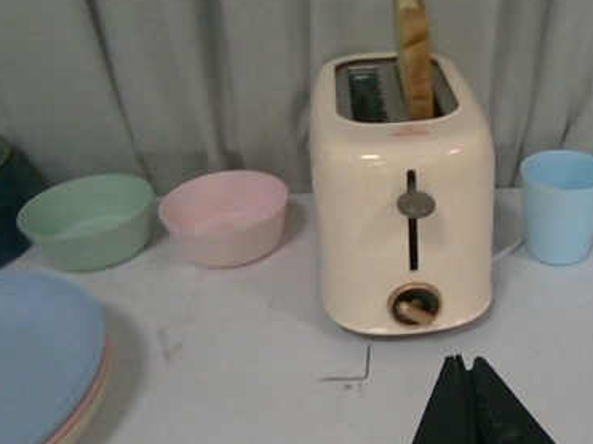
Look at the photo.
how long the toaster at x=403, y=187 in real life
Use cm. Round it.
19 cm.
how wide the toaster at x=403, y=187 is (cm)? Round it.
12 cm.
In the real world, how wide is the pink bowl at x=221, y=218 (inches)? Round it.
4 in.
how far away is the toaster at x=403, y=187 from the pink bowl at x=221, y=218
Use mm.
283 mm.
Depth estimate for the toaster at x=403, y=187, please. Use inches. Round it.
16 in.
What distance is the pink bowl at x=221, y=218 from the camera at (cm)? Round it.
64 cm.
